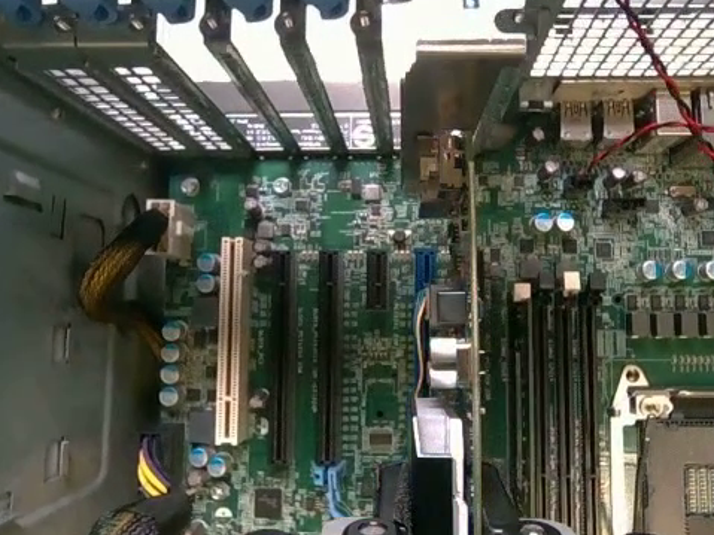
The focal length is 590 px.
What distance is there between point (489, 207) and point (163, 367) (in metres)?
0.159

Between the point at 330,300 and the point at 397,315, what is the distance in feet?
0.099

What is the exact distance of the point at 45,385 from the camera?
0.197 metres

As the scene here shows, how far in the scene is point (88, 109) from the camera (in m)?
0.207

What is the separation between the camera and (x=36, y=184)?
0.628 feet

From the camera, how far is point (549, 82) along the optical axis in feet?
0.740

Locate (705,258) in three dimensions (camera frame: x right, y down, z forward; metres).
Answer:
(0.152, -0.004, 0.245)

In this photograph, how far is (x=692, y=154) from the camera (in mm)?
233

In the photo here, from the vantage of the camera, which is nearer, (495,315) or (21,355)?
(21,355)

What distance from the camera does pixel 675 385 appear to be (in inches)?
9.48

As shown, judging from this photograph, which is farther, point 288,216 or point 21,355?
point 288,216

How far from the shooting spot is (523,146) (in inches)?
10.14

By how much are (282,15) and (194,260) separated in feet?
0.450

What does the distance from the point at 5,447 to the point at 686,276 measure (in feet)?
0.833

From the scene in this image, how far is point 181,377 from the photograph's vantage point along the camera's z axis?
0.851 feet

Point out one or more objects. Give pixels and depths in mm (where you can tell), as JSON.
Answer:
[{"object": "gpu", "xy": [449, 346]}, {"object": "processor socket", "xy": [699, 470], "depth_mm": 236}]

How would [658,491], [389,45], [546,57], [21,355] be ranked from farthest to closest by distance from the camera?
[658,491]
[546,57]
[21,355]
[389,45]

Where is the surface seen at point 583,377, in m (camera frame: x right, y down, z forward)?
(0.096, 0.047, 0.242)
